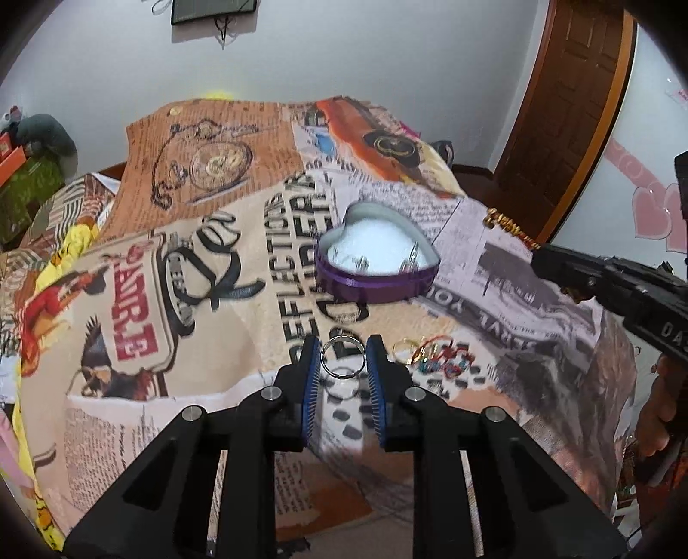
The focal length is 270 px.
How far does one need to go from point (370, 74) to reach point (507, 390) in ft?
5.059

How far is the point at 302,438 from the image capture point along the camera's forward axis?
0.066 m

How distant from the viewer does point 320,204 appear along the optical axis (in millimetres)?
272

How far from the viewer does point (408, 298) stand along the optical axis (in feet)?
0.701

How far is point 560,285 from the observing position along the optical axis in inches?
4.11

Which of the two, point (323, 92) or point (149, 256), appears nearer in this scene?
point (149, 256)

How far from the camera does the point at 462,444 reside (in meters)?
0.064

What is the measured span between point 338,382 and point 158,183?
0.487 meters

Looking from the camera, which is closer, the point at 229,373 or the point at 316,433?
the point at 316,433

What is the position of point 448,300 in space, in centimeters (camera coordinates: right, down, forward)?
(9.0, 2.0, 21.5)

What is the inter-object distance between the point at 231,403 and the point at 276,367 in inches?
1.45

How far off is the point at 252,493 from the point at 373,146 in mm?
680

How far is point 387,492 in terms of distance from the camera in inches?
3.97

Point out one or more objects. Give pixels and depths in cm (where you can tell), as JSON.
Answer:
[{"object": "bed", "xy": [129, 430]}, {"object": "tin", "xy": [374, 284], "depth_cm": 19.6}]

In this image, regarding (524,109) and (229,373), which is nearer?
(229,373)

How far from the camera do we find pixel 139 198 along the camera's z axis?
377 mm

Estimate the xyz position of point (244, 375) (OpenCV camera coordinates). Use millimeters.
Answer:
(-61, 60, 145)

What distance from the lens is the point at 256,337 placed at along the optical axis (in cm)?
16.3
